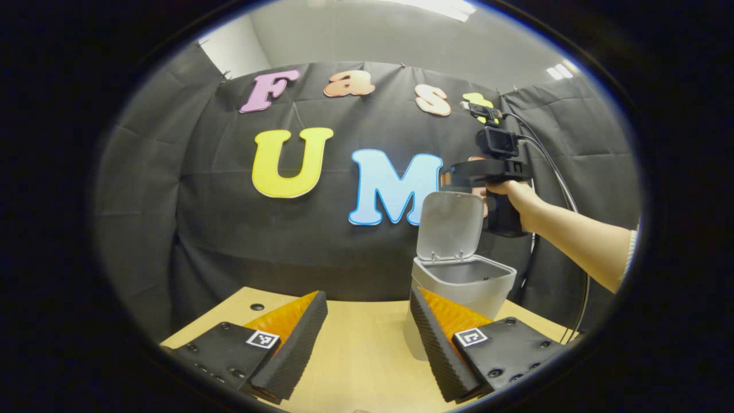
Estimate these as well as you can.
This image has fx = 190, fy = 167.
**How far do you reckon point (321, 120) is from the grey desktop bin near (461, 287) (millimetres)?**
approx 850 mm

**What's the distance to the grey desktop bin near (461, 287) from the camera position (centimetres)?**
Maybe 28.6 cm.

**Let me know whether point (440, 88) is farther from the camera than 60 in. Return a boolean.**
False

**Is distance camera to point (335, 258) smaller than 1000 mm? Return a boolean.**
True

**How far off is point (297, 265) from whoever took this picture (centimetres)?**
Approximately 70.1 cm.

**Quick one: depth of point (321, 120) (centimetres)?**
The camera is 71.3 cm from point (321, 120).

